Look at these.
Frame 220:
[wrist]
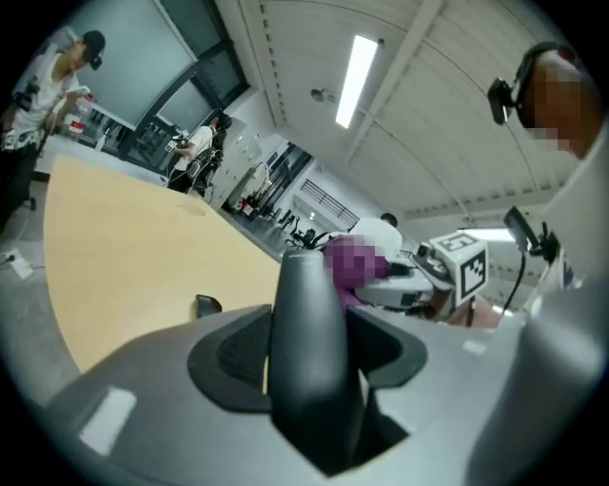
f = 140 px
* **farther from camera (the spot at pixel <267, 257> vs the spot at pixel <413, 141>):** The spot at pixel <413, 141>.
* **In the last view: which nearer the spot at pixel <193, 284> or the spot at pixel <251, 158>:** The spot at pixel <193, 284>.
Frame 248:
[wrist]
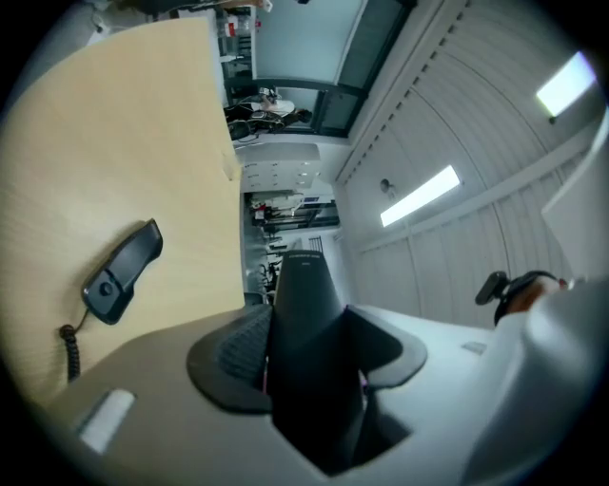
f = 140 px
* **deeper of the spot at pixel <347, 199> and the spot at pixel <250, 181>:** The spot at pixel <347, 199>.
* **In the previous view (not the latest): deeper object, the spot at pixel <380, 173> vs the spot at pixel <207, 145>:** The spot at pixel <380, 173>.
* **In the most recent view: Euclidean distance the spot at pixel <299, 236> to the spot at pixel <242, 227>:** 2665 mm.
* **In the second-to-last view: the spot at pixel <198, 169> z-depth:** 1133 mm.
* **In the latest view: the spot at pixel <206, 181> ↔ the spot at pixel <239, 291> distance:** 597 mm.
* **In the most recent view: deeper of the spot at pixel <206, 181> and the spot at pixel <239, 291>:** The spot at pixel <239, 291>.
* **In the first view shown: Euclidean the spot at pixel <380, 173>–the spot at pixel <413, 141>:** 1032 mm.
